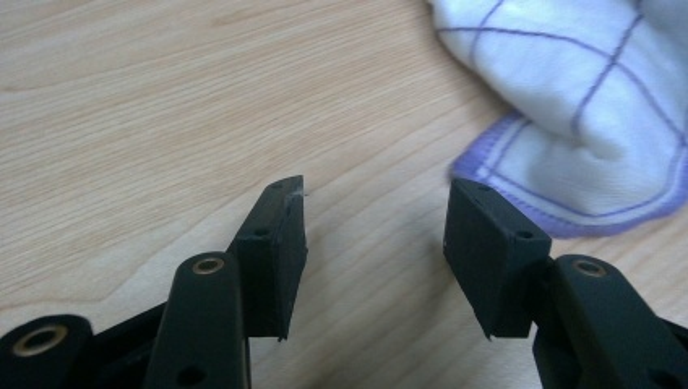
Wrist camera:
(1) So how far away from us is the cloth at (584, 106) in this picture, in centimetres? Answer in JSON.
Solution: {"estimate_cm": 10.0}
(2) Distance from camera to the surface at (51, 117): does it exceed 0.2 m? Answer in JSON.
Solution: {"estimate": false}
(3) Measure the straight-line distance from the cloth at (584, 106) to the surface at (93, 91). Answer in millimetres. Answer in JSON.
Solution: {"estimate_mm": 181}
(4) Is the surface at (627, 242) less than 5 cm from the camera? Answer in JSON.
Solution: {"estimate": false}
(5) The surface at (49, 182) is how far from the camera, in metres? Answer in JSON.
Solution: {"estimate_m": 0.126}
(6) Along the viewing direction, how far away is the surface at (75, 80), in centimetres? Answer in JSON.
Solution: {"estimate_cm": 15.0}
